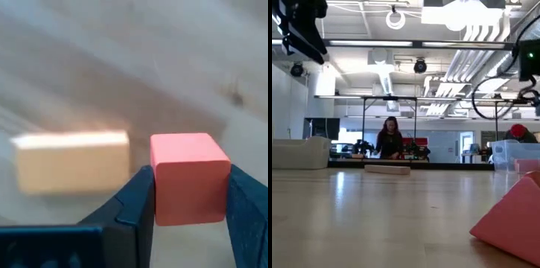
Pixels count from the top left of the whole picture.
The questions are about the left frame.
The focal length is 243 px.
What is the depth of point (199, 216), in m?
0.099
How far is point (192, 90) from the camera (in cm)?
14.7
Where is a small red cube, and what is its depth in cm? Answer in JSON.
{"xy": [189, 177], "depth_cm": 9.4}
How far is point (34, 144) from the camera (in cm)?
13.0
